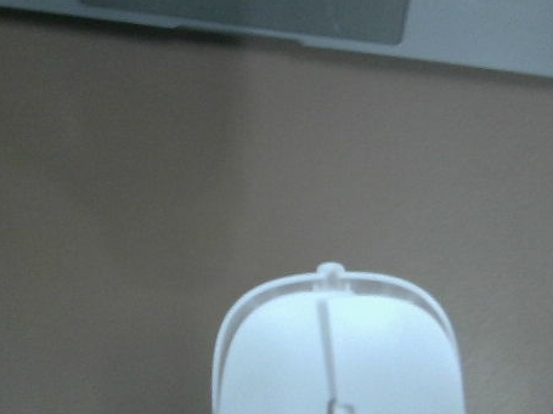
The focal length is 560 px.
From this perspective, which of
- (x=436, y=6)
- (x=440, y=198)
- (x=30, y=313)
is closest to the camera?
(x=436, y=6)

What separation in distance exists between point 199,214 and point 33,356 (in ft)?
0.38

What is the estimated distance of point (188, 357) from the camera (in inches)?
11.36

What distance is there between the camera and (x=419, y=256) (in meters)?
0.27

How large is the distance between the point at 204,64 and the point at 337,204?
8.7 centimetres

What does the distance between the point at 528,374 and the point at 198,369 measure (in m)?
0.17

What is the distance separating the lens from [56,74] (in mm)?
250

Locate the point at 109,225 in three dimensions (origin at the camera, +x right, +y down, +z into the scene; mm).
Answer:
(-78, 9, 269)

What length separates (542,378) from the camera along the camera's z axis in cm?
28.9

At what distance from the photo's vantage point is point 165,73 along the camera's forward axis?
0.25 m

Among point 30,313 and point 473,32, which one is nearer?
point 473,32

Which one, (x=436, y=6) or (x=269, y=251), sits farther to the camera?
(x=269, y=251)

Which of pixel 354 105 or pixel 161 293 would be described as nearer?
pixel 354 105

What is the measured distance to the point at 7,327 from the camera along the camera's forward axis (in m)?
0.29

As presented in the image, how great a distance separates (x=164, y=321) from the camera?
28.3cm

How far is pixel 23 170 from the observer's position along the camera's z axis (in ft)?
0.86

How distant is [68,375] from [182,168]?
0.416 ft

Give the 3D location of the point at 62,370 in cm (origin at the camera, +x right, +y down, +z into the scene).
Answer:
(-10.9, 8.4, 29.3)

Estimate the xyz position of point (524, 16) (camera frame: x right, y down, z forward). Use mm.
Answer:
(106, -82, 237)

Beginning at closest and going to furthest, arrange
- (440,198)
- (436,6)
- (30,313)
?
1. (436,6)
2. (440,198)
3. (30,313)

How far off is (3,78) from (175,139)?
0.259 ft

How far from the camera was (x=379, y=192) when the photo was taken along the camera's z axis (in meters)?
0.26
